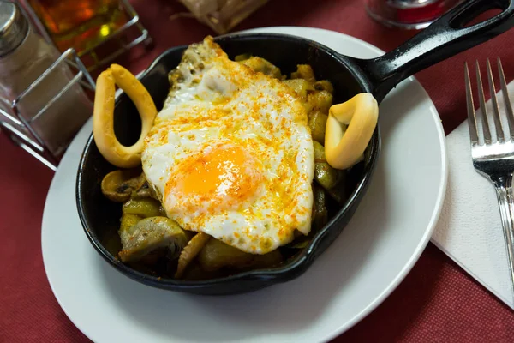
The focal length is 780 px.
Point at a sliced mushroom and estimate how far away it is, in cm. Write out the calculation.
Location: (151, 238)
Opposite edges: (122, 243), (184, 232)
Apparent span = sqrt((184 - 122)**2 + (243 - 232)**2) = 63 px
Physical span ~ 3.2 cm
Depth = focal length * physical span / apparent span = 780 * 3.2 / 63 = 39.6 cm
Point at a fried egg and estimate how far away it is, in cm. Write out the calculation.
Location: (232, 153)
Opposite edges: (188, 49), (271, 249)
Apparent span = sqrt((271 - 188)**2 + (249 - 49)**2) = 217 px
Physical span ~ 11.6 cm
Depth = focal length * physical span / apparent span = 780 * 11.6 / 217 = 41.7 cm
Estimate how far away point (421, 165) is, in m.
0.417
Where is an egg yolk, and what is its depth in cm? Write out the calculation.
Location: (216, 178)
Opposite edges: (166, 189), (259, 168)
Apparent span = sqrt((259 - 166)**2 + (189 - 168)**2) = 95 px
Physical span ~ 5.0 cm
Depth = focal length * physical span / apparent span = 780 * 5.0 / 95 = 41.1 cm
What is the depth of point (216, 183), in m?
0.403
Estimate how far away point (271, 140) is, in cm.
42.5
